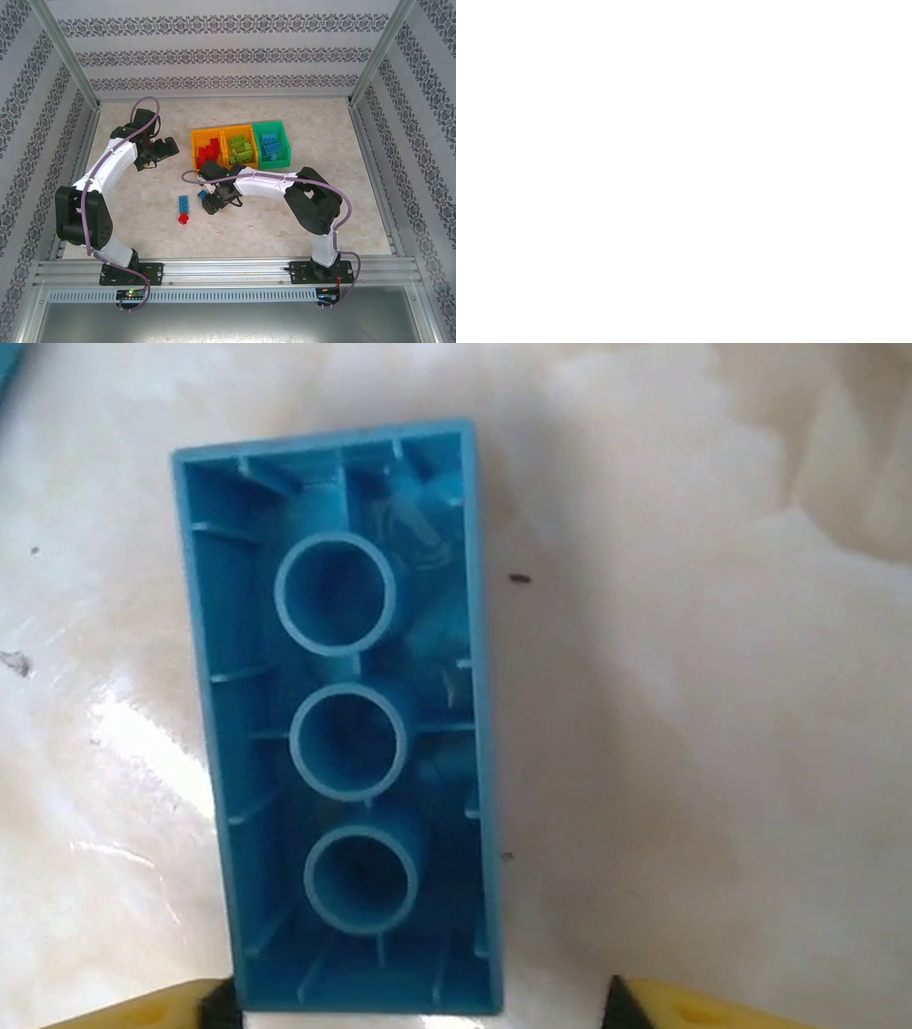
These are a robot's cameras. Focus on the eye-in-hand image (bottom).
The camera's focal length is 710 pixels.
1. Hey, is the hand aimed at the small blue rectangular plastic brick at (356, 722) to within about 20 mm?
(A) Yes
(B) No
(B) No
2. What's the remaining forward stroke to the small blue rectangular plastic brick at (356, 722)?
0.017 m
